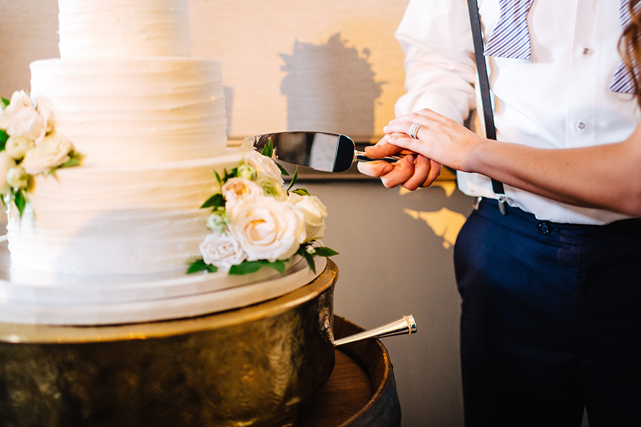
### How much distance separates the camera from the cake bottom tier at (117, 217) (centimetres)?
roughly 66.5 centimetres

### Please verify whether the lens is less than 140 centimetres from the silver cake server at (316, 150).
yes

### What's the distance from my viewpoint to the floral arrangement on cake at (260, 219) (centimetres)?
roughly 67.4 centimetres

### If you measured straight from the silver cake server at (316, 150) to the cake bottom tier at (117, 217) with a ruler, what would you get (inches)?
roughly 13.9 inches

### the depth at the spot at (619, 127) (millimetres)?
roughly 826 millimetres

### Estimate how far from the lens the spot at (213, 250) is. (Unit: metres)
roughly 0.677 metres

